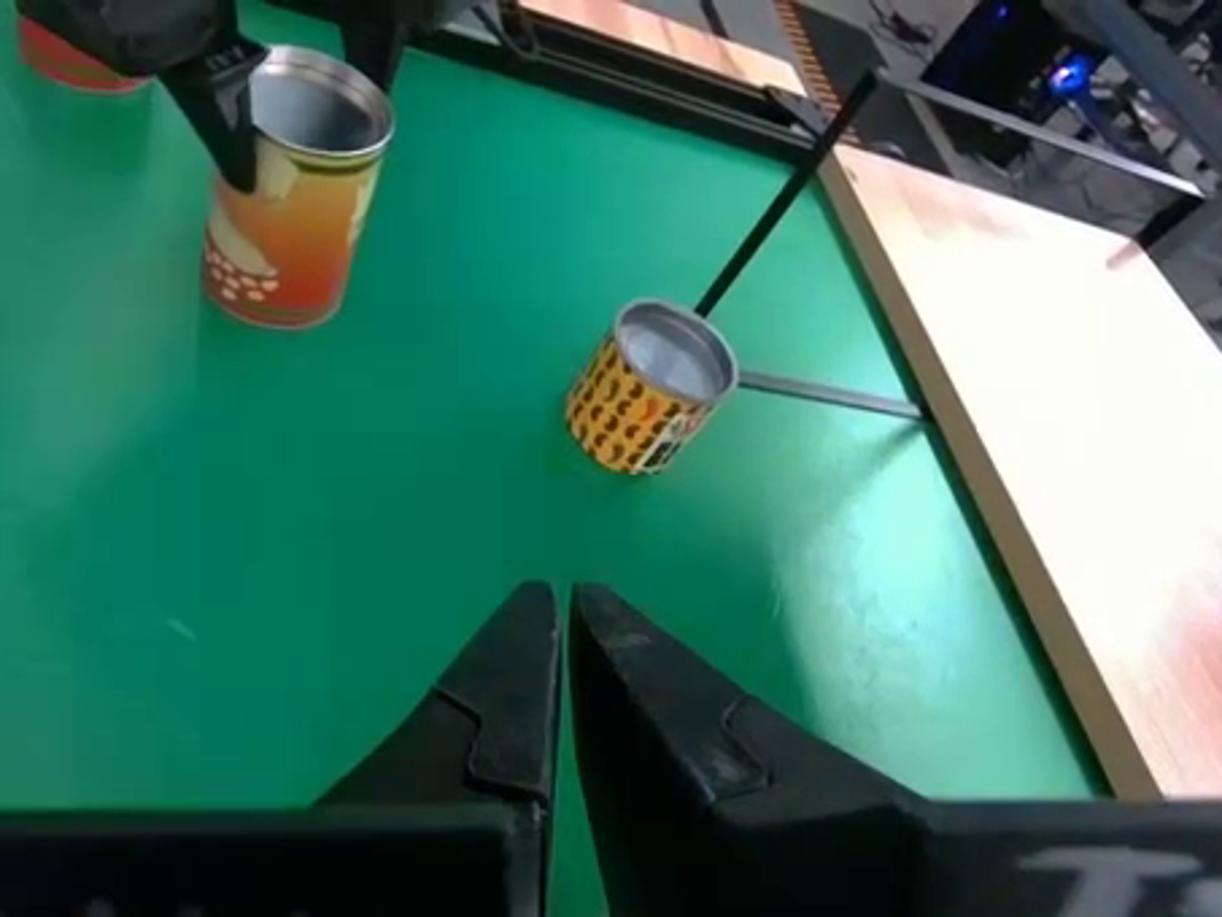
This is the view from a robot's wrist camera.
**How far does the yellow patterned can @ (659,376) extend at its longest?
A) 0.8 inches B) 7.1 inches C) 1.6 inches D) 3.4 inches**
D)

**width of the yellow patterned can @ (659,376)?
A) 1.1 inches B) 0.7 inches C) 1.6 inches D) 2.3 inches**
D)

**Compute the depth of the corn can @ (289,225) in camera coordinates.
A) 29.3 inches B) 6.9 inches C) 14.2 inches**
C)

